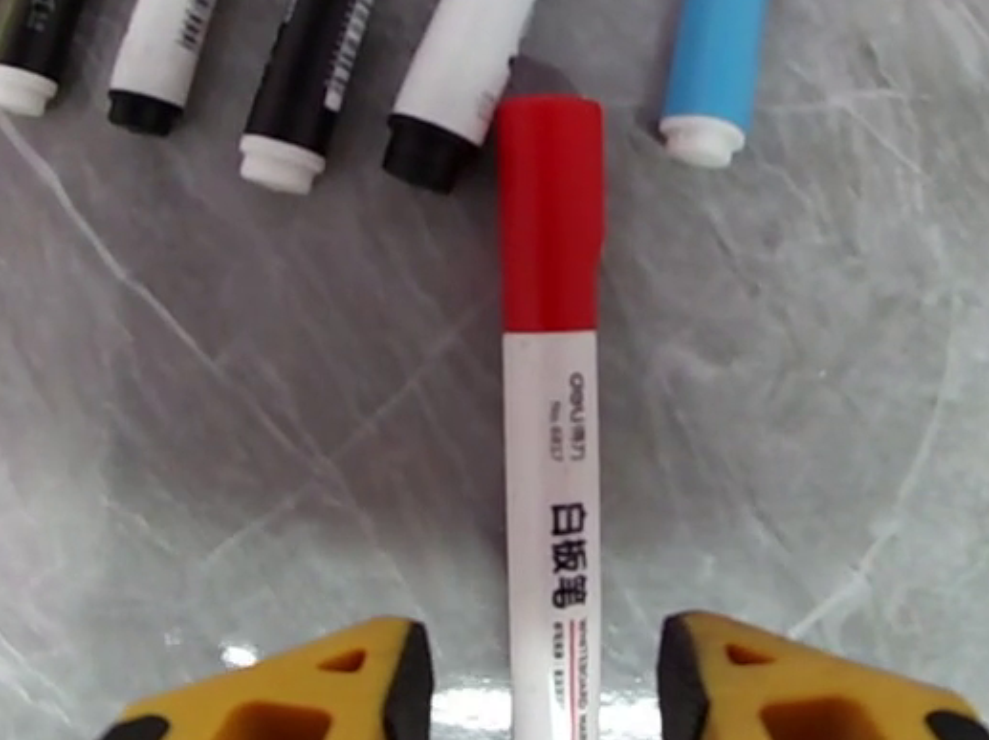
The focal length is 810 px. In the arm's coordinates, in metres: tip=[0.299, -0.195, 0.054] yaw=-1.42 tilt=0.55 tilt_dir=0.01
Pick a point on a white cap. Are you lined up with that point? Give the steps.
White cap: pixel (274, 165)
Going straight down, the gripper lands at: (549, 563)
Gap right in the image ≈ -0.046 m
Gap up in the image ≈ 0.066 m
Image right, in the arm's axes = (cos(yaw), sin(yaw)) = (cos(-1.42), sin(-1.42)) = (0.150, -0.989)
Image up, in the arm's axes = (-sin(yaw), cos(yaw)) = (0.989, 0.150)
Move = gap right · image right + gap up · image up = -0.046 · (0.150, -0.989) + 0.066 · (0.989, 0.150) = (0.058, 0.055) m
New position = tip + move = (0.299, -0.195) + (0.058, 0.055) = (0.357, -0.140) m
Distance to move = √(0.058² + 0.055²) = 0.080 m
Lined up (within 0.02 m)? 0.080 ≥ 0.02, so no
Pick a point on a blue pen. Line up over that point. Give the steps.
Blue pen: pixel (704, 119)
Going straight down, the gripper lands at: (549, 563)
Gap right in the image ≈ 0.026 m
Gap up in the image ≈ 0.074 m
Image right, in the arm's axes = (cos(yaw), sin(yaw)) = (cos(-1.42), sin(-1.42)) = (0.150, -0.989)
Image up, in the arm's axes = (-sin(yaw), cos(yaw)) = (0.989, 0.150)
Move = gap right · image right + gap up · image up = 0.026 · (0.150, -0.989) + 0.074 · (0.989, 0.150) = (0.077, -0.015) m
New position = tip + move = (0.299, -0.195) + (0.077, -0.015) = (0.376, -0.210) m
Distance to move = √(0.077² + (-0.015)²) = 0.078 m
Already lined up (within 0.02 m)? 0.078 ≥ 0.02, so no
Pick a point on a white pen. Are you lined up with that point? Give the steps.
White pen: pixel (152, 71)
Going straight down, the gripper lands at: (549, 563)
Gap right in the image ≈ -0.070 m
Gap up in the image ≈ 0.081 m
Image right, in the arm's axes = (cos(yaw), sin(yaw)) = (cos(-1.42), sin(-1.42)) = (0.150, -0.989)
Image up, in the arm's axes = (-sin(yaw), cos(yaw)) = (0.989, 0.150)
Move = gap right · image right + gap up · image up = -0.070 · (0.150, -0.989) + 0.081 · (0.989, 0.150) = (0.070, 0.081) m
New position = tip + move = (0.299, -0.195) + (0.070, 0.081) = (0.369, -0.114) m
Distance to move = √(0.070² + 0.081²) = 0.107 m
Lined up (within 0.02 m)? 0.107 ≥ 0.02, so no
